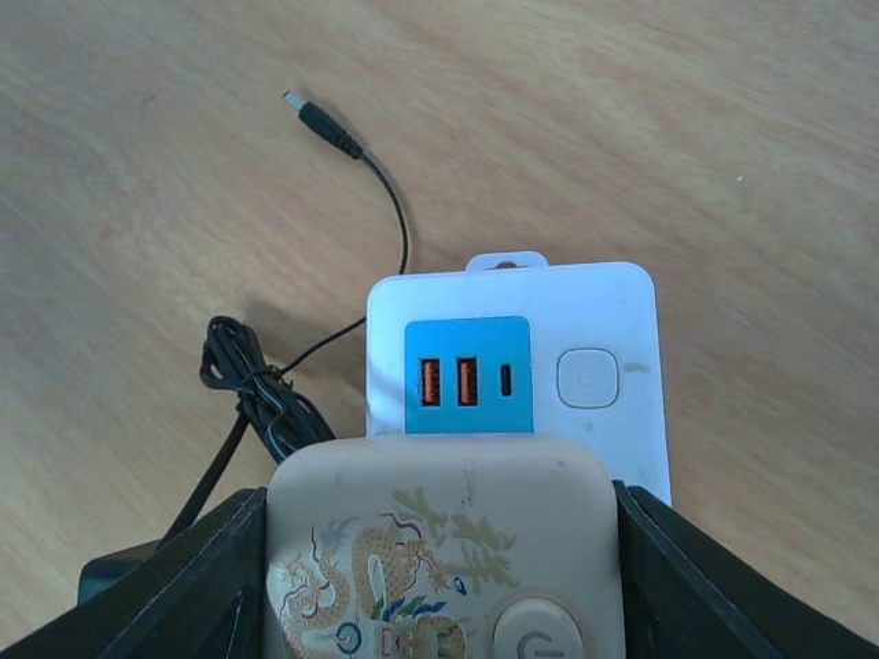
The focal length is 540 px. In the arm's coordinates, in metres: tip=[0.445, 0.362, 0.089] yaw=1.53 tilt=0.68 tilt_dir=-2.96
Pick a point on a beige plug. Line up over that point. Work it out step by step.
Beige plug: at (440, 549)
Spot straight below the gripper: (439, 516)
Error right in the picture ≈ 0.003 m
Error up in the picture ≈ -0.003 m
Picture right, in the arm's axes = (cos(yaw), sin(yaw)) = (cos(1.53), sin(1.53)) = (0.041, 0.999)
Picture up, in the arm's axes = (-sin(yaw), cos(yaw)) = (-0.999, 0.041)
Move = error right × picture right + error up × picture up = 0.003 × (0.041, 0.999) + (-0.003) × (-0.999, 0.041) = (0.003, 0.003) m
Goal = tip + move = (0.445, 0.362) + (0.003, 0.003) = (0.448, 0.365) m
Length of the move = √(0.003² + 0.003²) = 0.004 m
Lined up before the move (within 0.02 m)? 0.004 < 0.02, so yes
